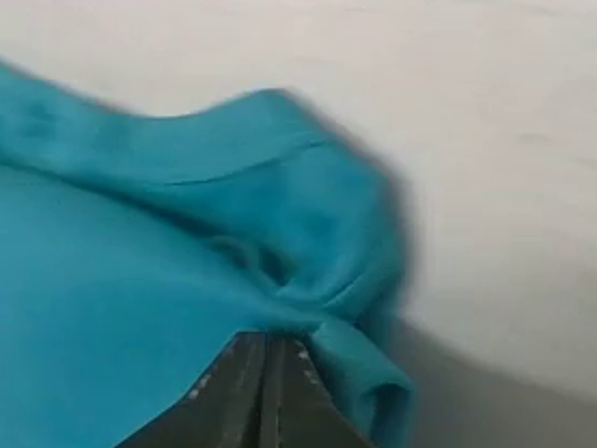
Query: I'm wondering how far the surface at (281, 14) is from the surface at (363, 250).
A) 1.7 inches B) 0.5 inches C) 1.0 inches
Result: A)
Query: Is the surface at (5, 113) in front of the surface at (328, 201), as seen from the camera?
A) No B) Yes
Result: A)
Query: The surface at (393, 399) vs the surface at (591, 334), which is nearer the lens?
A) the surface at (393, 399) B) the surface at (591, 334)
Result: B)
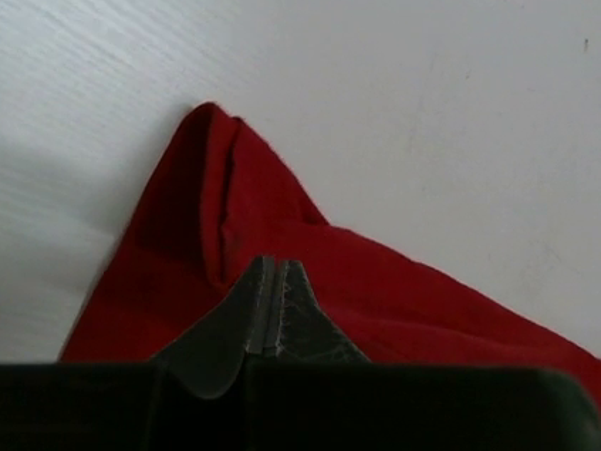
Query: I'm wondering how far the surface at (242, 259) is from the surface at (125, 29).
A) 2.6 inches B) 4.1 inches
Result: B)
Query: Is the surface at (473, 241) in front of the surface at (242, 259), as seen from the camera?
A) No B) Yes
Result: A)
